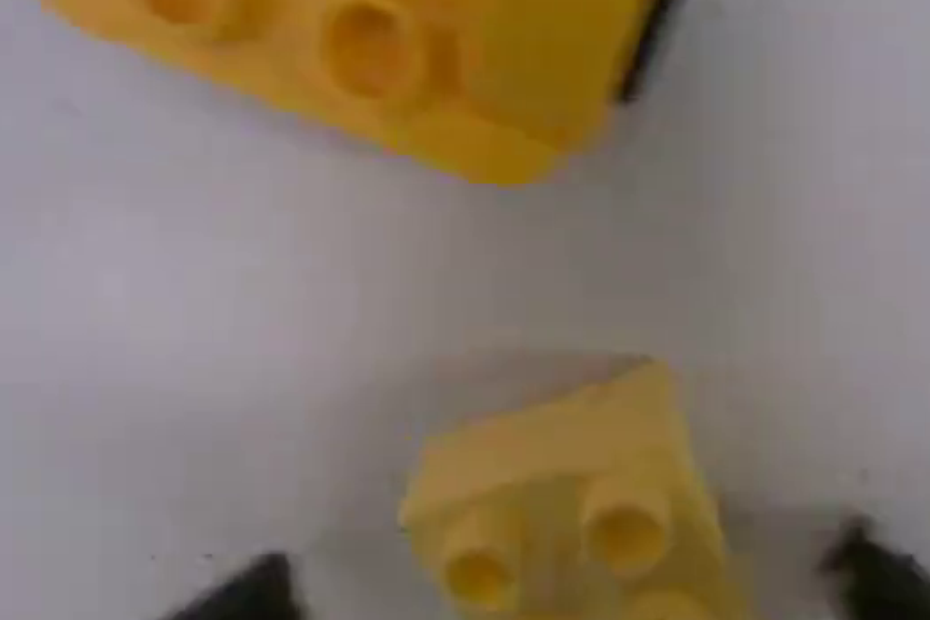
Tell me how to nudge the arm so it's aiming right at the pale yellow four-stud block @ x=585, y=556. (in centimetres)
0.1 cm right, 2.0 cm up
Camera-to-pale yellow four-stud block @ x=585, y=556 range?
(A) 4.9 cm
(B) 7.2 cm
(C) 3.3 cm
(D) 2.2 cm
(B) 7.2 cm
